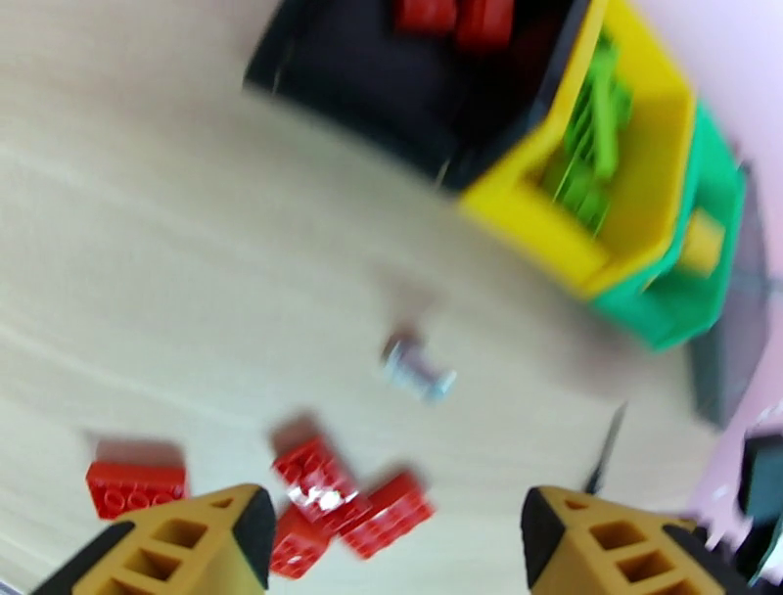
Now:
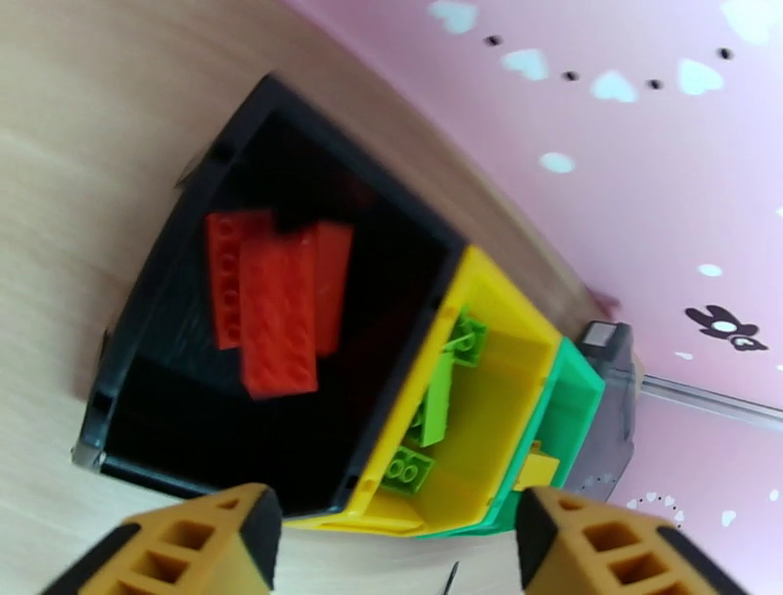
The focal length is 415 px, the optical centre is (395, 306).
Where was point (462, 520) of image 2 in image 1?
[648, 247]
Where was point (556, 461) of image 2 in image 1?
[722, 230]
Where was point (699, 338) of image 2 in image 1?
out of view
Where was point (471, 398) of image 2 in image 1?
[632, 148]
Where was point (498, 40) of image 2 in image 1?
out of view
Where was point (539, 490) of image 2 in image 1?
on the gripper
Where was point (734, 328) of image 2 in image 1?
out of view
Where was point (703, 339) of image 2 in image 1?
out of view
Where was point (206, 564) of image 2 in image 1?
on the gripper
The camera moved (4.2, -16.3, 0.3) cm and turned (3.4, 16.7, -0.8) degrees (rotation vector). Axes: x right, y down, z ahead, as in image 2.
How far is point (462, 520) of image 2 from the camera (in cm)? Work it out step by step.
Same point in image 1: (648, 247)
Lens distortion: too large to triangulate
Depth by eye ≈ 24.7 cm
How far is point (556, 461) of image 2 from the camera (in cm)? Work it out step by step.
Same point in image 1: (722, 230)
Lens distortion: too large to triangulate
Depth by eye ≈ 29.9 cm
